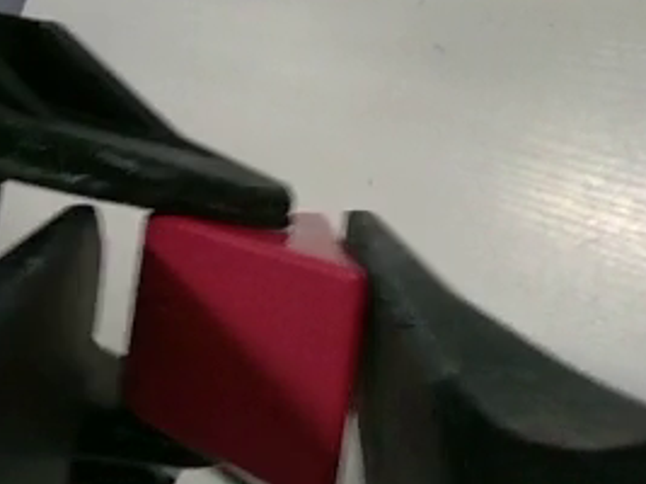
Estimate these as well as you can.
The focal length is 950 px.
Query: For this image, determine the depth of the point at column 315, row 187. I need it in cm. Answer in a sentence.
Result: Relative to the camera, the point at column 315, row 187 sits at a depth of 52.1 cm.
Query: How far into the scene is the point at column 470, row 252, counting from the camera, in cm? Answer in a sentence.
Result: Along the camera's viewing axis, the point at column 470, row 252 is 45.3 cm out.
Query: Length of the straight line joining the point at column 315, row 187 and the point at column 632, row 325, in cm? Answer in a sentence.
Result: The 3D distance between the point at column 315, row 187 and the point at column 632, row 325 comes to 18.8 cm.
